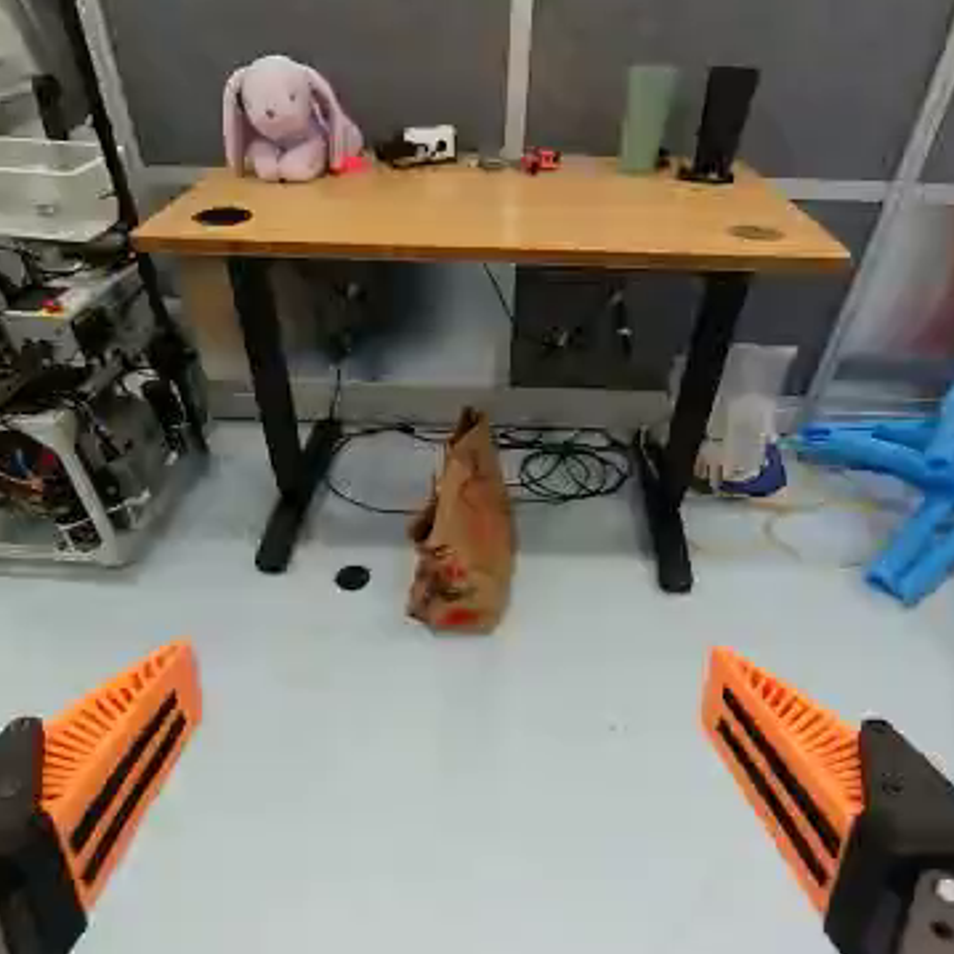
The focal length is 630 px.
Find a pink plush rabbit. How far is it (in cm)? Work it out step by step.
Location: (290, 118)
Endpoints: (224, 118), (349, 118)
Size in pixels = 349 − 224 = 125 px
Real size ≈ 22.1 cm
Depth = focal length × real size ÷ size in pixels = 630 × 22.1 ÷ 125 = 111.4 cm
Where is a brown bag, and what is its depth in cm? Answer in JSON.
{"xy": [463, 538], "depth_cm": 115.8}
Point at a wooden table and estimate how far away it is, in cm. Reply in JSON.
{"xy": [490, 221], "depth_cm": 99.9}
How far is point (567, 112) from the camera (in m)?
1.348
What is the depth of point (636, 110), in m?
1.168
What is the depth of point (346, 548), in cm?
146.4
